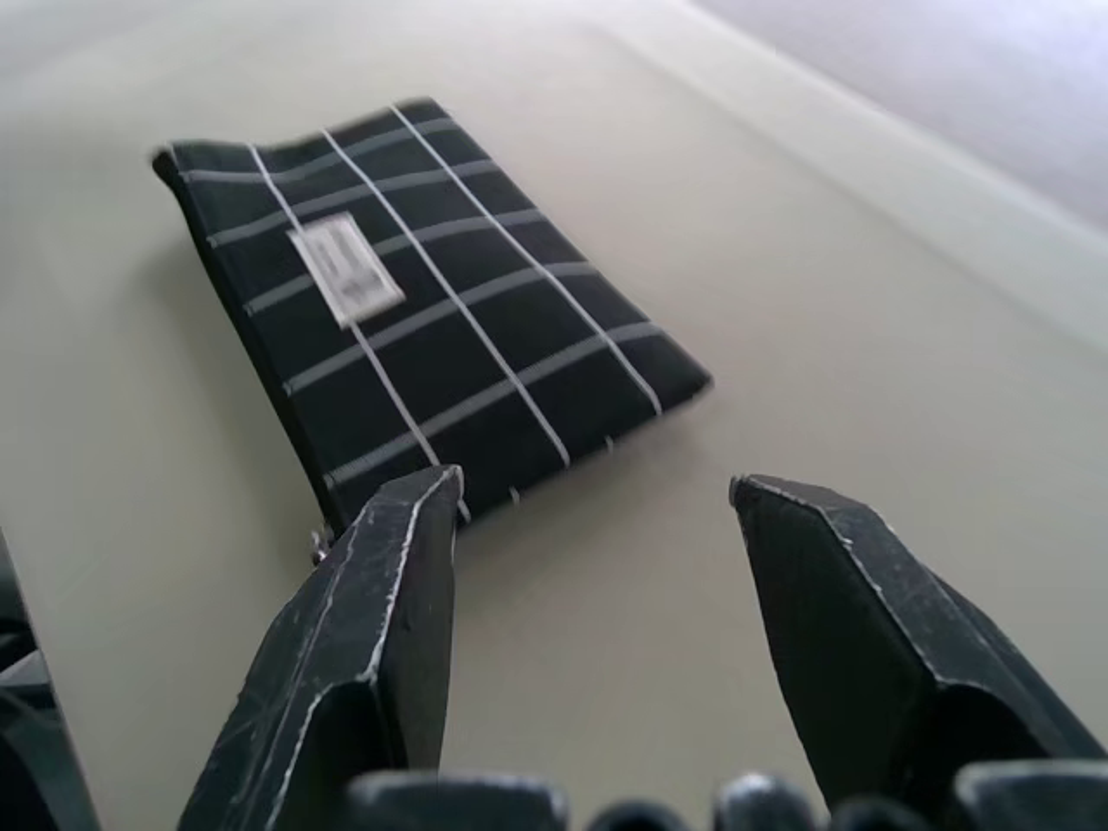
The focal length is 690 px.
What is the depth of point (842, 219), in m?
0.27
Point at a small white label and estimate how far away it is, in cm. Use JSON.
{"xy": [355, 284], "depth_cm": 22.8}
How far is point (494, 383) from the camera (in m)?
0.20
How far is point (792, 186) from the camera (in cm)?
27.7
